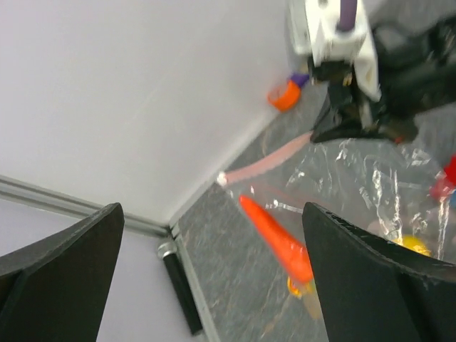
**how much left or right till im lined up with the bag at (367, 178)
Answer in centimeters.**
It comes to 24 cm right.

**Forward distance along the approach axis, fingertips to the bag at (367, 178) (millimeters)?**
214 mm ahead.

